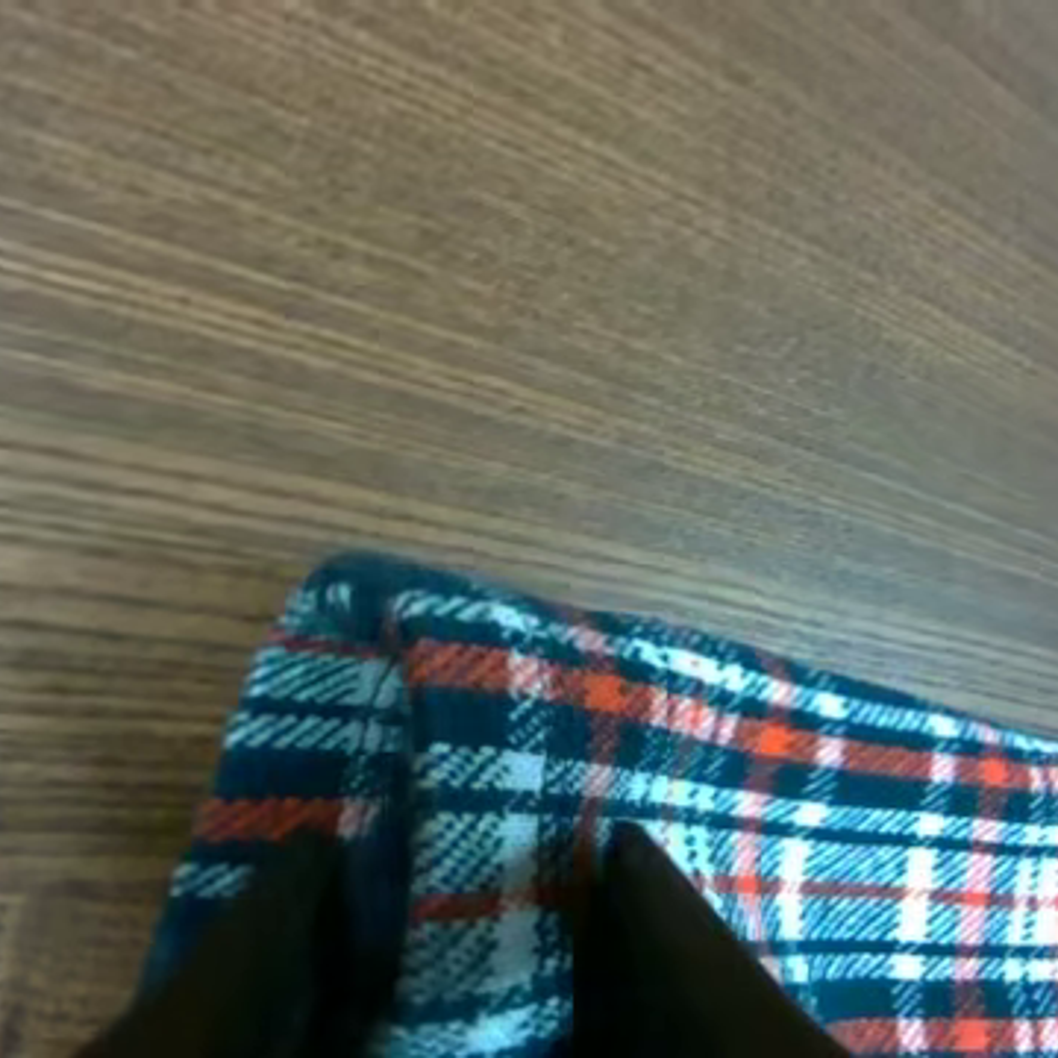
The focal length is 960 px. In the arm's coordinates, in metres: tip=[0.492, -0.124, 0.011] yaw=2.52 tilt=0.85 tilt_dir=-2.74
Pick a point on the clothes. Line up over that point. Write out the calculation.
Clothes: at (865, 880)
Where the gripper would land: (474, 869)
Offset right in the picture ≈ 0.077 m
Offset up in the picture ≈ -0.006 m
Picture right, in the arm's axes = (cos(yaw), sin(yaw)) = (cos(2.52), sin(2.52)) = (-0.813, 0.582)
Picture up, in the arm's axes = (-sin(yaw), cos(yaw)) = (-0.582, -0.813)
Move = offset right × picture right + offset up × picture up = 0.077 × (-0.813, 0.582) + (-0.006) × (-0.582, -0.813) = (-0.059, 0.050) m
New position = tip + move = (0.492, -0.124) + (-0.059, 0.050) = (0.433, -0.074) m
Distance to move = √((-0.059)² + 0.050²) = 0.077 m
Lined up to begin with (within 0.02 m)? 0.077 ≥ 0.02, so no
